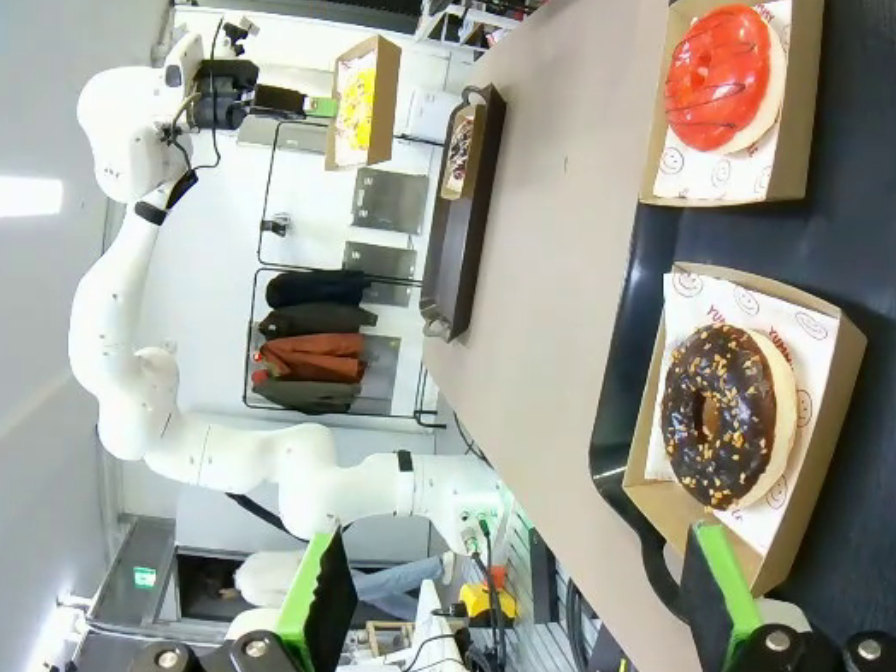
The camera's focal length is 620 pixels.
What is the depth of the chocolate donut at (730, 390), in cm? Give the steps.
Real span ≈ 9.1 cm
Edges: (720, 509), (736, 326)
Apparent span = sqrt((736 - 720)^2 + (509 - 326)^2) = 184 px
Depth = focal length * real span / apparent span = 620 * 9.1 / 184 = 30.7 cm
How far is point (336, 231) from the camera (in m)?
3.996
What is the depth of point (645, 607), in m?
0.402
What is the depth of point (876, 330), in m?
0.242
